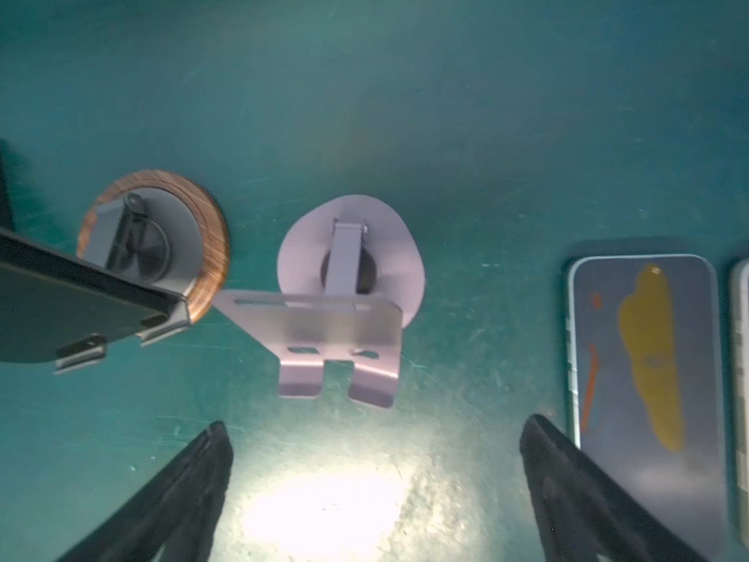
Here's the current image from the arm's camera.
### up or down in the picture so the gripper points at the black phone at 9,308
up

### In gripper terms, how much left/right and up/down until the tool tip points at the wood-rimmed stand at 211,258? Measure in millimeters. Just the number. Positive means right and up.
(-91, +1)

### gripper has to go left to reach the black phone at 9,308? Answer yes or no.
yes

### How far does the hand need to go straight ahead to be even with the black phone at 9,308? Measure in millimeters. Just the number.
29

